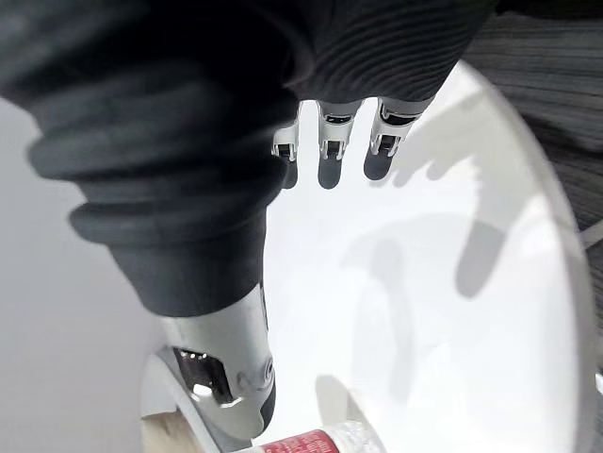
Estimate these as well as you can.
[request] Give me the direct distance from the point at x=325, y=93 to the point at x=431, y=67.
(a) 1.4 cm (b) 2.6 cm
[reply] (b) 2.6 cm
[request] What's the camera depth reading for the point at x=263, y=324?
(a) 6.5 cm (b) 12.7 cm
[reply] (a) 6.5 cm
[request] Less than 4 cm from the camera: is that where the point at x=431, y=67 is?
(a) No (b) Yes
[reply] (a) No
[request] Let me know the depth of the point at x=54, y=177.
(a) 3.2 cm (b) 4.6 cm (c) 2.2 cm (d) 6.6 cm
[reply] (b) 4.6 cm
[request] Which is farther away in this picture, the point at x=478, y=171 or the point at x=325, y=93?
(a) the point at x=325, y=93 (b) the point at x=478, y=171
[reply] (b) the point at x=478, y=171
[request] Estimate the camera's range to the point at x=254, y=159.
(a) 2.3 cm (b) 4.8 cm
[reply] (b) 4.8 cm
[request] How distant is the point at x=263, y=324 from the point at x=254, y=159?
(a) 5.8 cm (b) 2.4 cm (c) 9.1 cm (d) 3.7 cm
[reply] (d) 3.7 cm
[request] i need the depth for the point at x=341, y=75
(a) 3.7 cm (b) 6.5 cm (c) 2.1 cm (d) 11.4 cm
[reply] (b) 6.5 cm
